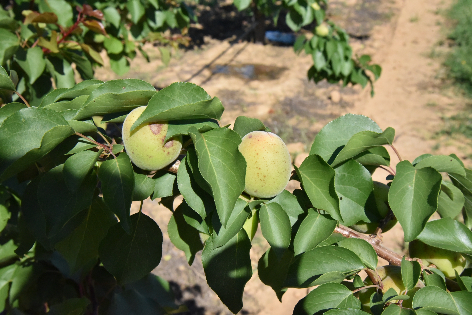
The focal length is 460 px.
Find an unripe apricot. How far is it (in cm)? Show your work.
Position in the image: (265, 164)
Edge pixels: (260, 131), (270, 197)
Span in the image = √((270 - 260)² + (197 - 131)²) = 67 px
True span ≈ 4.7 cm
Depth = focal length × true span / span in the image = 460 × 4.7 / 67 = 32.3 cm
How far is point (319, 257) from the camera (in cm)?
33.1
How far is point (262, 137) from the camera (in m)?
0.327
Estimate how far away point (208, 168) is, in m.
0.286
